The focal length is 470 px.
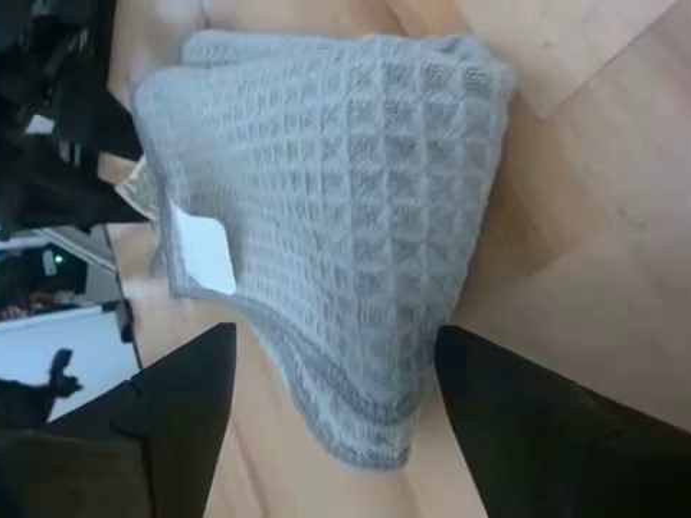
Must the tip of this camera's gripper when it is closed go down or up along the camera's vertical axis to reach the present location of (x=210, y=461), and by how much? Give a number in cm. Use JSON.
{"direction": "down", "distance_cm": 1.8}

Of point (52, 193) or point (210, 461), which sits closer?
point (210, 461)

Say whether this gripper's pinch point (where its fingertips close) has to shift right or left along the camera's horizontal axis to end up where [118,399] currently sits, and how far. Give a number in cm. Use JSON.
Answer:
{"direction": "left", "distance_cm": 3.3}

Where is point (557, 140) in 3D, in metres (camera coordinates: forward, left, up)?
(0.087, -0.038, 0.021)

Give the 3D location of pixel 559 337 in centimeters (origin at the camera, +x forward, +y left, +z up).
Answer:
(9.2, -4.0, -1.5)

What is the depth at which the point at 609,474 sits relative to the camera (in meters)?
0.06

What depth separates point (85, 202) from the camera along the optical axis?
23.6 centimetres

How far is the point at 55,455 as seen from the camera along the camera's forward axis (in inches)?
1.41

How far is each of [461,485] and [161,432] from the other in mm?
85

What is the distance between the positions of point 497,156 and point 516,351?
0.132 feet

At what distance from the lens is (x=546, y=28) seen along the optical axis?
0.09m

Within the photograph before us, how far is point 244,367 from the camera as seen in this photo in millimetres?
215

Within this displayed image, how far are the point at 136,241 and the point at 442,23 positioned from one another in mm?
306

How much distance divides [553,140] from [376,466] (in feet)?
0.28

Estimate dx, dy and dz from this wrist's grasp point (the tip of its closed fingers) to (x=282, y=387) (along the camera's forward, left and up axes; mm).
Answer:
(77, 26, -33)

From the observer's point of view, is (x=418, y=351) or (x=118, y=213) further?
(x=118, y=213)

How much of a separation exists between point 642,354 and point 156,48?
0.26m

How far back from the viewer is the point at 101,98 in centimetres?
26.6

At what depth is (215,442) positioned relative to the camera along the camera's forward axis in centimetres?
8.5

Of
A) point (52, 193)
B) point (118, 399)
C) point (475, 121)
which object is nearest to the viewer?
point (118, 399)

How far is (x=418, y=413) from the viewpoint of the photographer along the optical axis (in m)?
0.12

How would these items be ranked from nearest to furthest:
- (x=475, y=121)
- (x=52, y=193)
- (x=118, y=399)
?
(x=118, y=399) < (x=475, y=121) < (x=52, y=193)

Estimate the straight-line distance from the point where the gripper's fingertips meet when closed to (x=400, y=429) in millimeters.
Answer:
27

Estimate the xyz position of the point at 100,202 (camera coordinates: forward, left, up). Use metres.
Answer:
(0.241, 0.133, 0.031)

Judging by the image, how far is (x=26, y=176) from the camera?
0.708ft

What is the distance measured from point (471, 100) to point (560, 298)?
41mm

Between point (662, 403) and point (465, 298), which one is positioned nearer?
point (662, 403)
